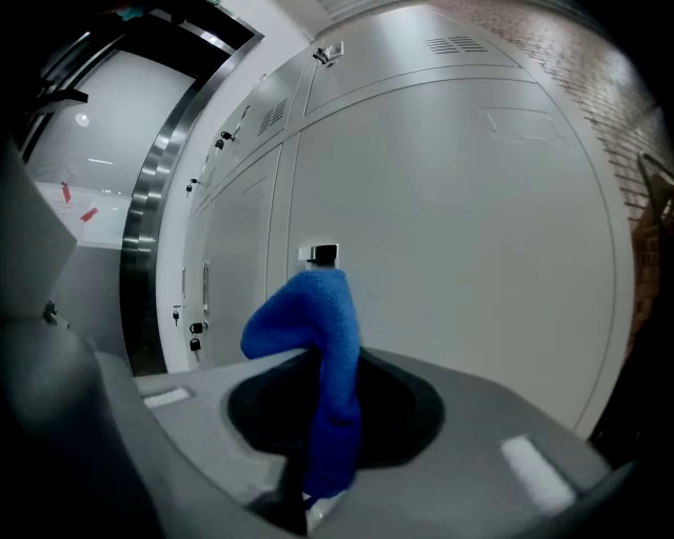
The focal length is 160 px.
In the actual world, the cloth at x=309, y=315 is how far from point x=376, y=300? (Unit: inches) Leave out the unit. 1.8
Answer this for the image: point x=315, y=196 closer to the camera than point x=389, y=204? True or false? False
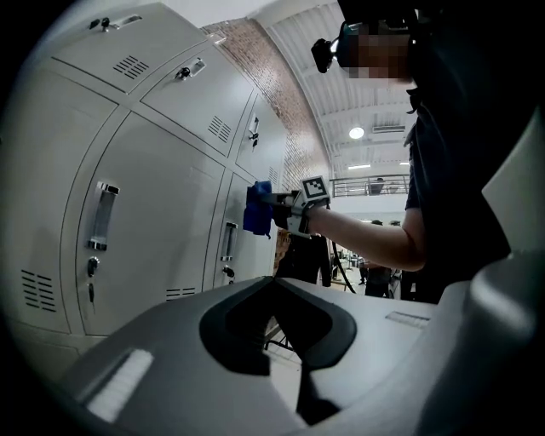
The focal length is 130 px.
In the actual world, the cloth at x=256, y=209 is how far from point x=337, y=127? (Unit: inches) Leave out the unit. 217.4
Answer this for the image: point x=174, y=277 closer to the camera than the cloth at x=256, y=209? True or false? True
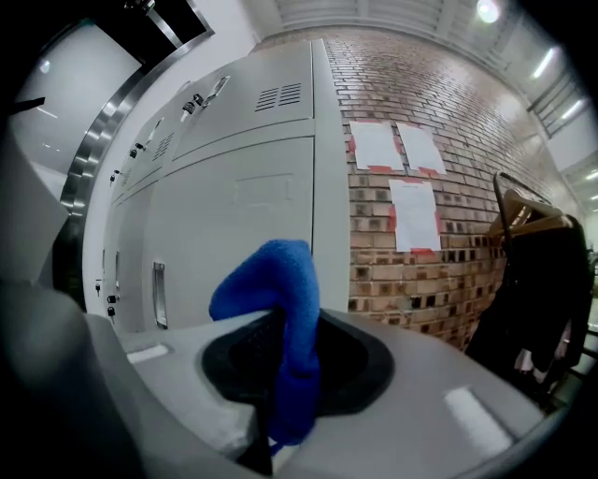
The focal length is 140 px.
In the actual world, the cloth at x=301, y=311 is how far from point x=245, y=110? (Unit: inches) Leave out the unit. 10.8
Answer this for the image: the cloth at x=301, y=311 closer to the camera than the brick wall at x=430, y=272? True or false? True
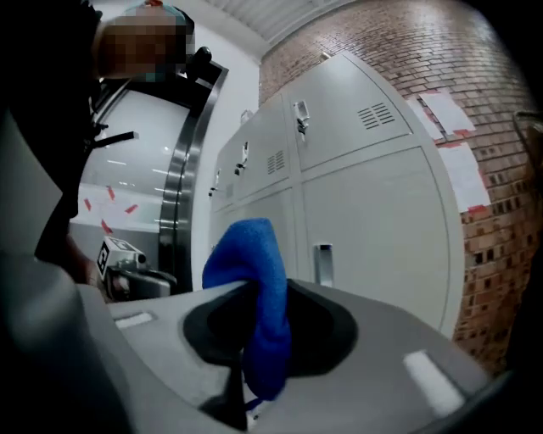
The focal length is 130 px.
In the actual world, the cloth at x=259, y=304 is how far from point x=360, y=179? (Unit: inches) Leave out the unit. 10.3
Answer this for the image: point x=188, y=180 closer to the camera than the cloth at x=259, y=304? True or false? False
